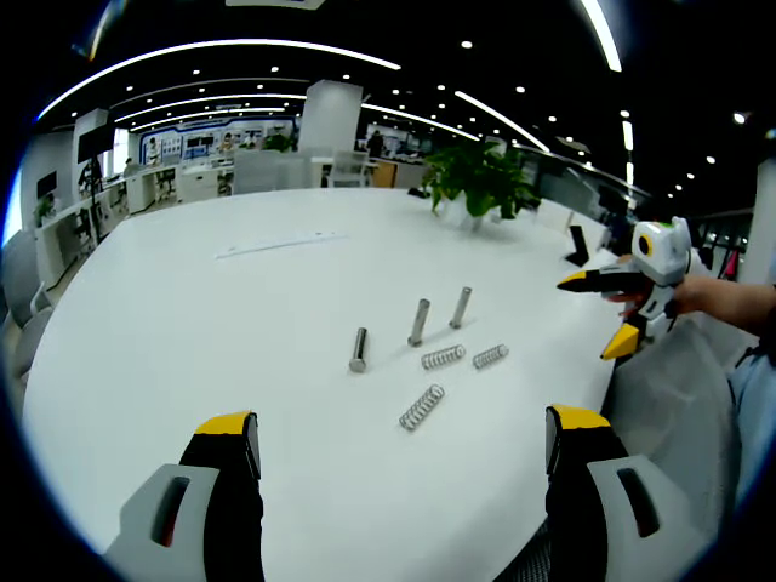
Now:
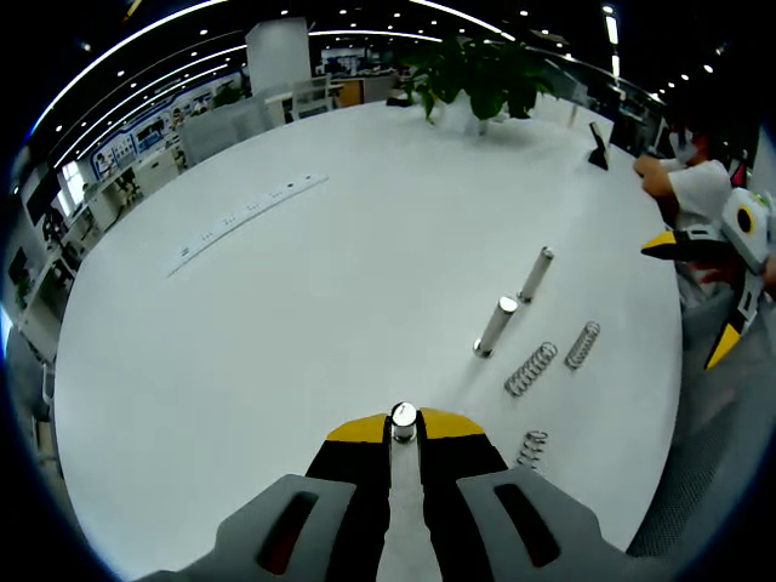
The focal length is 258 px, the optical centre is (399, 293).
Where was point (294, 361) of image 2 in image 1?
[295, 321]
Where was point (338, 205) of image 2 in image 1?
[348, 254]
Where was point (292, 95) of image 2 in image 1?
[333, 162]
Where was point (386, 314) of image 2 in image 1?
[359, 313]
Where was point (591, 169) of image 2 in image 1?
[562, 264]
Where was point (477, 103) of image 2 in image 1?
[470, 203]
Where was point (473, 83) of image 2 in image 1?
[469, 186]
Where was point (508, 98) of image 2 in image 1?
[500, 203]
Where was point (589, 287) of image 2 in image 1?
[514, 332]
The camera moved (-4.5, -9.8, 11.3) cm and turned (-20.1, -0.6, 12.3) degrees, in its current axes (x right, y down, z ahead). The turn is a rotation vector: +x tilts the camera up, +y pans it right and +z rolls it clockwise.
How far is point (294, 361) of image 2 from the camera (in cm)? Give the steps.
Match in image 1: (295, 321)
Lens distortion: too large to triangulate
Depth by eye ~ 18.6 cm
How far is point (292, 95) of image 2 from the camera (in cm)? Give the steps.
Match in image 1: (333, 162)
Lens distortion: too large to triangulate
Depth by eye ~ 197.4 cm
